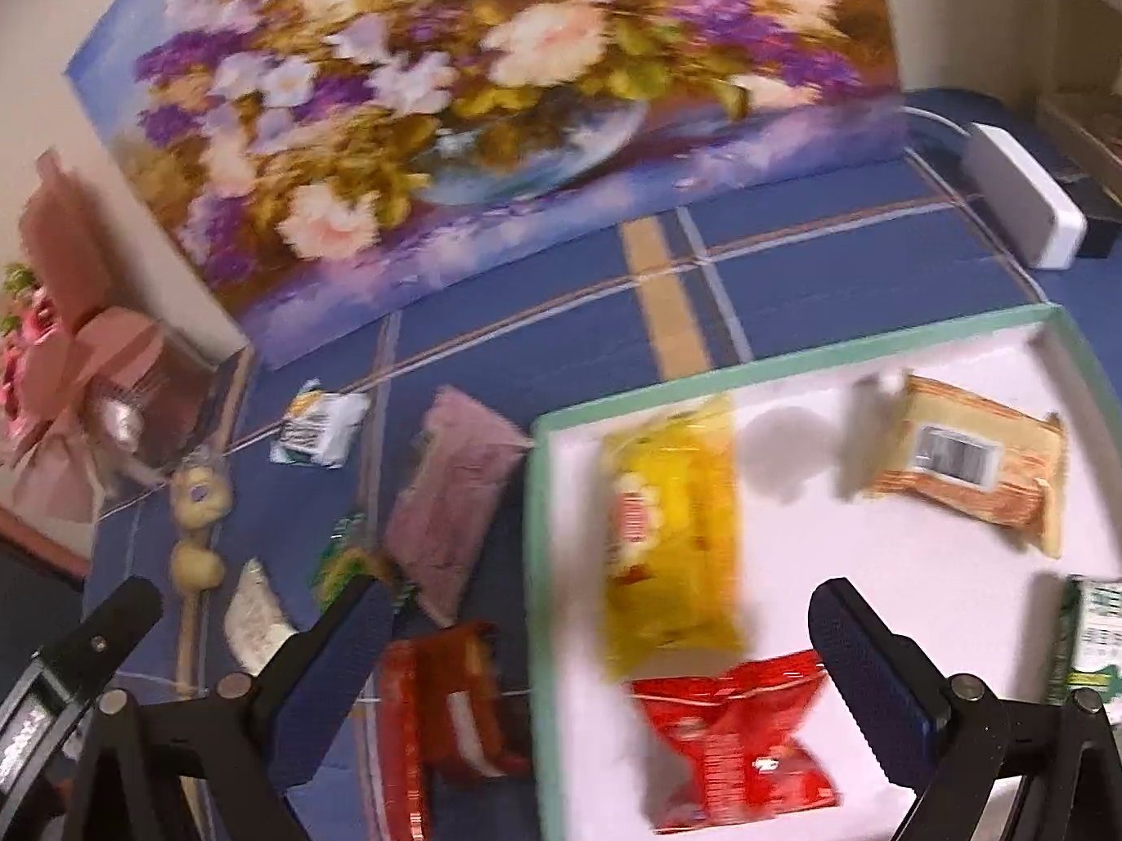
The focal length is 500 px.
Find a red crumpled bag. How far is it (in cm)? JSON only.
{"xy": [731, 739], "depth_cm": 13.2}
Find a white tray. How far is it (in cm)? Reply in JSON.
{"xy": [989, 641], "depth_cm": 15.0}
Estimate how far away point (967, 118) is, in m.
0.301
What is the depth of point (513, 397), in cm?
29.8
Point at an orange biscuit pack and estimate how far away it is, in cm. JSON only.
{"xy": [972, 461], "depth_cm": 15.8}
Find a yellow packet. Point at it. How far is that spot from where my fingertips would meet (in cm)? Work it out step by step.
Where the fingertips would meet: pixel (599, 568), depth ≈ 12.9 cm
Yellow packet: pixel (670, 534), depth ≈ 18.0 cm
Forward = object depth - fingertip depth = 18.0 - 12.9 = 5.1 cm
Right of the fingertips ≈ 2.6 cm
Down from the fingertips ≈ 0.2 cm
Straight-line distance = √(forward² + right² + down²) = √(5.1² + 2.6² + 0.2²) = 5.7 cm
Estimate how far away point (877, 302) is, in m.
0.248
